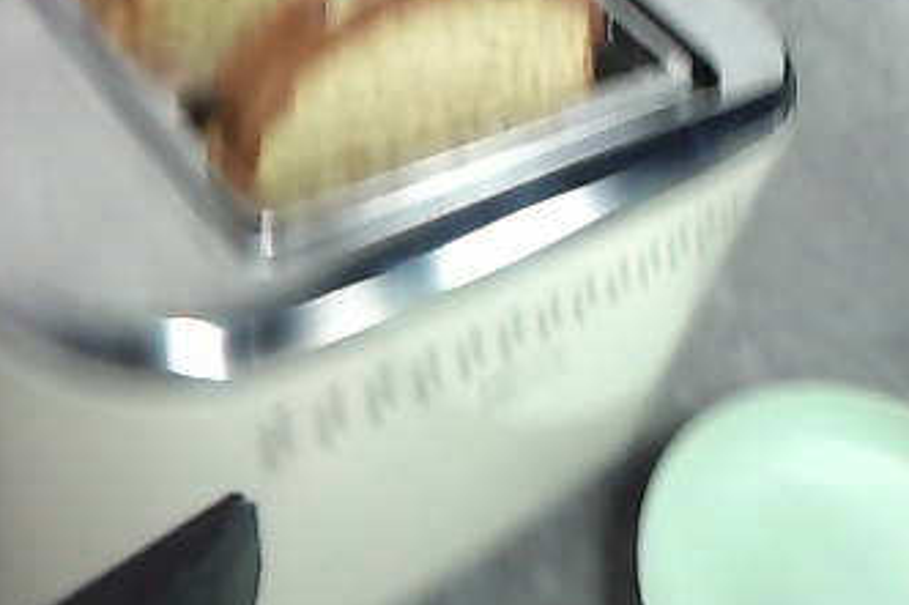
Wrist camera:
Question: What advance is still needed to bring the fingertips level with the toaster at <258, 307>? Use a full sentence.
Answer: The toaster at <258, 307> lies ahead of the gripper tips, along the gripper axis, by 12.7 cm.

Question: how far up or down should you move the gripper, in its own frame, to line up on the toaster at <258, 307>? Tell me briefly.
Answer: Move the gripper 3.4 cm down.

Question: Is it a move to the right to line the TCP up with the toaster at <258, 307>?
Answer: no

